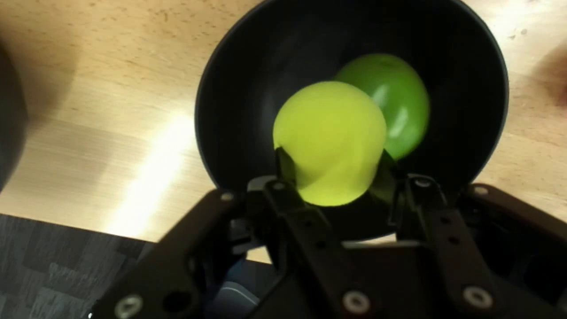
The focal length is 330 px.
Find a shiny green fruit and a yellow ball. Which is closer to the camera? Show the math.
Shiny green fruit: at (405, 102), depth: about 18.1 cm
Yellow ball: at (330, 128), depth: about 14.9 cm
Comparison: 14.9 < 18.1
Closer to the camera: yellow ball
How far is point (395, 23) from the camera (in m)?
0.199
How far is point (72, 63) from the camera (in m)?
0.236
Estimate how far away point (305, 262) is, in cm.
8.0
